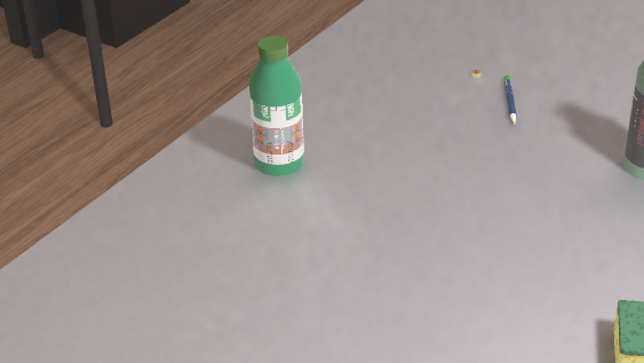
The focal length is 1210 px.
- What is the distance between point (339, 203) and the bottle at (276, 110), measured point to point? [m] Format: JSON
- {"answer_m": 0.1}
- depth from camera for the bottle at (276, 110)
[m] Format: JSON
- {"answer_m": 1.2}
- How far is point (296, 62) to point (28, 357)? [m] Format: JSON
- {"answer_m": 0.6}
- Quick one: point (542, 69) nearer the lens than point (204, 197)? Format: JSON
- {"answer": false}
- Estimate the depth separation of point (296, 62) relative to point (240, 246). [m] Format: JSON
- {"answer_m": 0.3}
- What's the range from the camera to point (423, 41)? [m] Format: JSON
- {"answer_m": 1.5}
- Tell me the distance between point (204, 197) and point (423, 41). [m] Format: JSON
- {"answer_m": 0.4}
